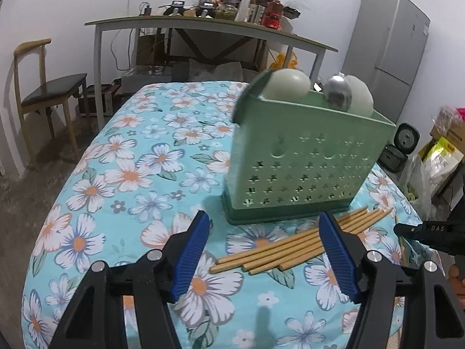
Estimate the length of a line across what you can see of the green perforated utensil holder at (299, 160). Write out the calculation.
Actual size: about 15.6 cm
Edge pixels: (275, 220), (323, 97)
Apparent size = sqrt((323 - 275)^2 + (220 - 97)^2) = 132 px
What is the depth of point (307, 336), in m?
0.130
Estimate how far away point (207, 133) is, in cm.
35.4
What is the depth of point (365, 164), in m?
0.233
